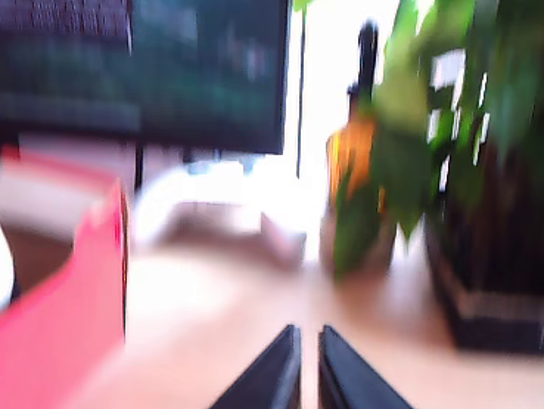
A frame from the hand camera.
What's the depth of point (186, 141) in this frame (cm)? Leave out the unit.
44.7
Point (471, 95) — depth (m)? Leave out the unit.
0.402
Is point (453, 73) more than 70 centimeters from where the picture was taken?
no
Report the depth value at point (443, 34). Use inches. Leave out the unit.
15.5
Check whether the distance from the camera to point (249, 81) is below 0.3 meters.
no
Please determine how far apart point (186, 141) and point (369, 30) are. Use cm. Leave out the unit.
16.0
